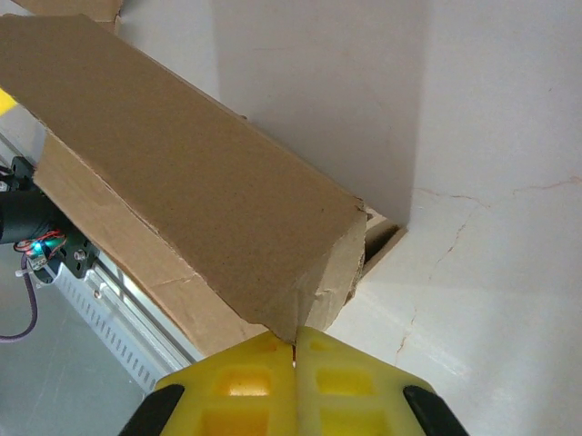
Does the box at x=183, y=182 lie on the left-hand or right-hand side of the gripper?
Left.

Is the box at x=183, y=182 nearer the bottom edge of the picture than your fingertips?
No.

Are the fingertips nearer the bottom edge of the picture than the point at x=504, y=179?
Yes.

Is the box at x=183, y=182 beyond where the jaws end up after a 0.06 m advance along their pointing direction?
No.

